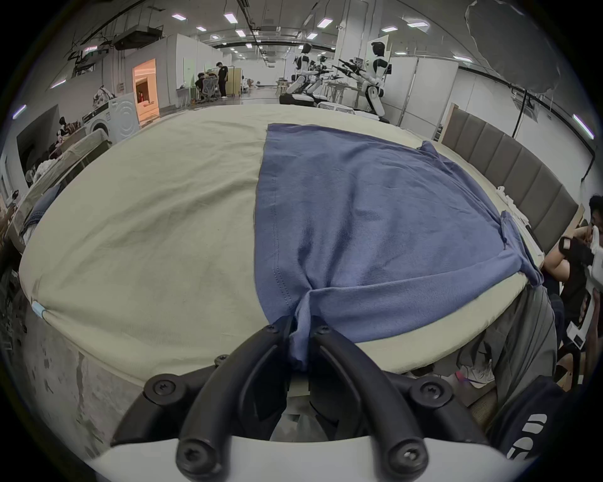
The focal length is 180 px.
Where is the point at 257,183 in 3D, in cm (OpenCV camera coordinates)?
(-5.3, -7.0, 20.0)

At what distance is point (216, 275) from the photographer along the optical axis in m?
0.122

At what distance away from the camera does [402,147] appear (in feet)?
1.324

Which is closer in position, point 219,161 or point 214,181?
point 214,181

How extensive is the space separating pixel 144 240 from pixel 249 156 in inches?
7.60

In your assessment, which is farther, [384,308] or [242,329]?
[384,308]

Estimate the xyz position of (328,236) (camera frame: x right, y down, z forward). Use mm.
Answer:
(27, -5, 174)

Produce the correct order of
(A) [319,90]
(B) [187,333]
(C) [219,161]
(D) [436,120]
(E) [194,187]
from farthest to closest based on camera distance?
(A) [319,90] → (D) [436,120] → (C) [219,161] → (E) [194,187] → (B) [187,333]

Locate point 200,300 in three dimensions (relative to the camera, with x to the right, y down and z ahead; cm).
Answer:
(-7.0, 4.1, 10.7)

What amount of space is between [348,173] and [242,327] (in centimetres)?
23.2

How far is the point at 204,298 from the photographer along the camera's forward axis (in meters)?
0.108

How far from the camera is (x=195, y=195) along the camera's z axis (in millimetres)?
176

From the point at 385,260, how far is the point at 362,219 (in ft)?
0.173

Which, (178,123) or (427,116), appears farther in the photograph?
(427,116)

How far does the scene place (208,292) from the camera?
112mm

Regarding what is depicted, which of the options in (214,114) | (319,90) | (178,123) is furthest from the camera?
(319,90)

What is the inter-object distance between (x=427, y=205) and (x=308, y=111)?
69.8 cm

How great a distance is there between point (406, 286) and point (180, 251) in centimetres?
20.3

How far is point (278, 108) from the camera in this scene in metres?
0.651

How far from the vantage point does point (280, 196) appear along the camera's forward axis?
188 mm

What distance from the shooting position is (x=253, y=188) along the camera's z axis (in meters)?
0.194

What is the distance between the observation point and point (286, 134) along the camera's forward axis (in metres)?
0.338

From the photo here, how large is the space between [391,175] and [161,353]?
357 millimetres
